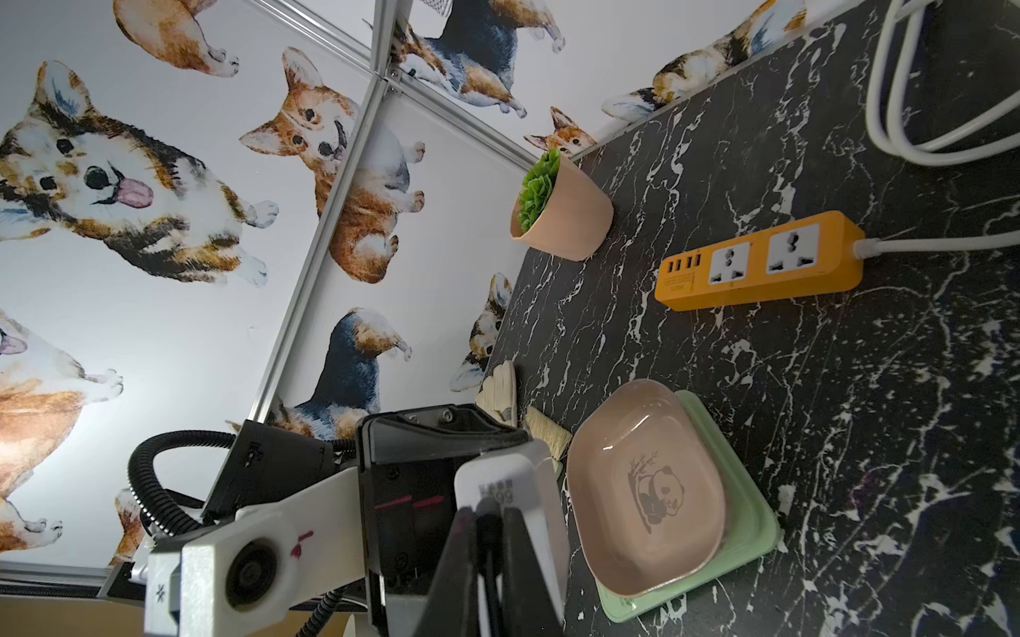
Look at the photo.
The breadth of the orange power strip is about 5.5 cm.
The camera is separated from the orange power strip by 27.5 cm.
